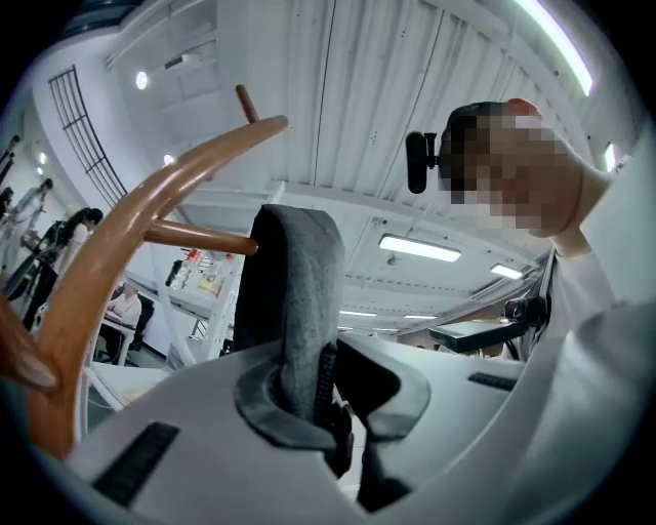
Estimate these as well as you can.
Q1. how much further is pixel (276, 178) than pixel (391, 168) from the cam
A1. Close to 0.8 ft.

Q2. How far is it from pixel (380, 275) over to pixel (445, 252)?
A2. The distance is about 5.4 ft.

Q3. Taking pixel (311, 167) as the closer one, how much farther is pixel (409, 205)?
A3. Looks like 0.8 ft.

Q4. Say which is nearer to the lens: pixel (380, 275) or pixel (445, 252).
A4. I'd say pixel (445, 252).

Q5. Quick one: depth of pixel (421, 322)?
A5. Depth: 19.5 ft.

